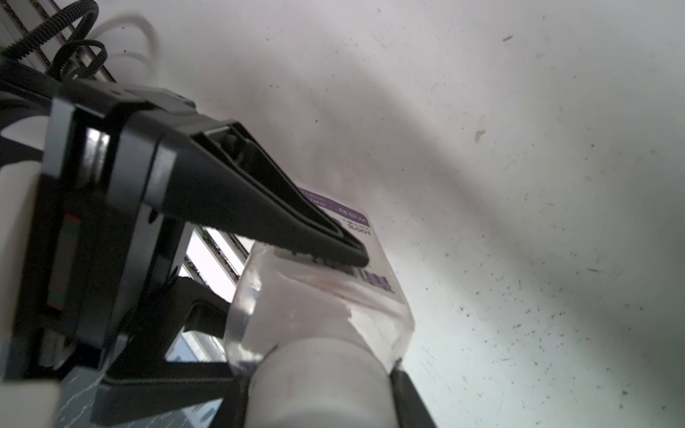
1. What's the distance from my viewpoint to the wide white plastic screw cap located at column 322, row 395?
about 0.072m
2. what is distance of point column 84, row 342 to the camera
about 0.098m
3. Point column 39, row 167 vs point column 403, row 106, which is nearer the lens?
point column 39, row 167
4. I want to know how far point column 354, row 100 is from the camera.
about 0.288m
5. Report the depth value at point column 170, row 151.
about 0.084m
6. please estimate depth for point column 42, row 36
about 0.228m
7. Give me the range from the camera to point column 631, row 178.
about 0.262m
